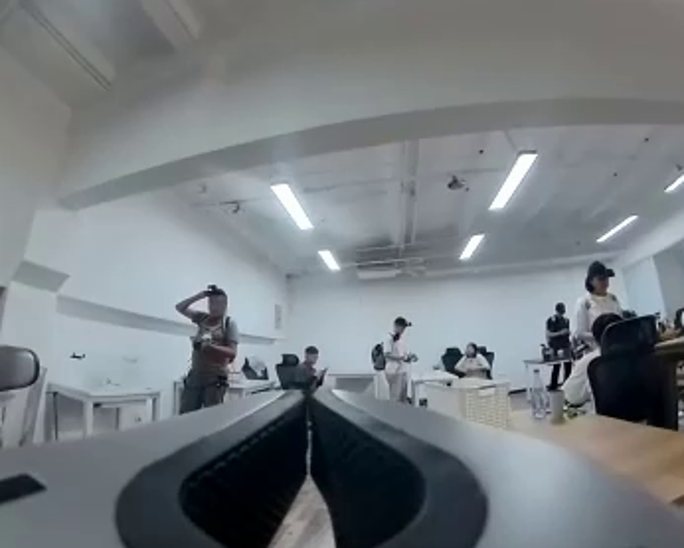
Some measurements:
Depth of the surface at [398, 204] from the viewer? [feet] A rough figure will do. Number only. -> 16
When you look at this photo, can you tell me which of the two, the surface at [293, 297] or the surface at [384, 111], is positioned farther away from the camera that took it? -> surface at [293, 297]
closer one? the surface at [408, 147] / the surface at [267, 192] -> surface at [408, 147]
Which has the larger distance to the camera, the surface at [497, 268] or the surface at [91, 103]? -> surface at [497, 268]
